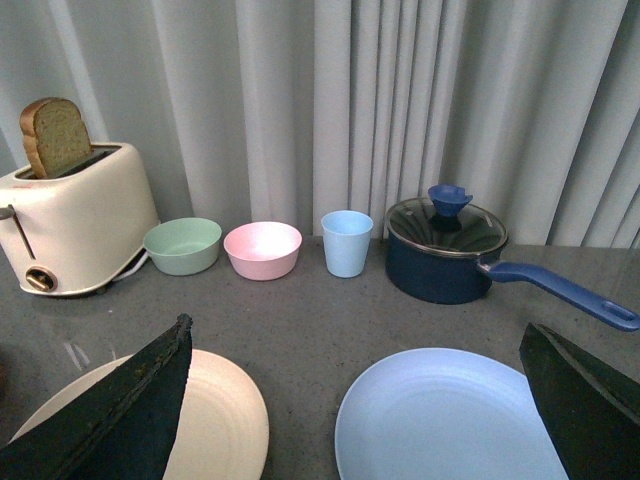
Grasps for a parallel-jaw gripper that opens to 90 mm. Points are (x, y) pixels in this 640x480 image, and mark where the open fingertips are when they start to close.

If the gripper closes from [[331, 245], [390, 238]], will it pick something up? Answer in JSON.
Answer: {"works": false, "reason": "blocked"}

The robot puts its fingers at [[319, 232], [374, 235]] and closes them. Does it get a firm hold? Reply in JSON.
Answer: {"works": true}

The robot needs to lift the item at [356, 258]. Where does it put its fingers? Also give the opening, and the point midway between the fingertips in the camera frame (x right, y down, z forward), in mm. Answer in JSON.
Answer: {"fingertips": [[316, 237], [377, 240]], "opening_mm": 90, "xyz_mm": [39, -8, 588]}

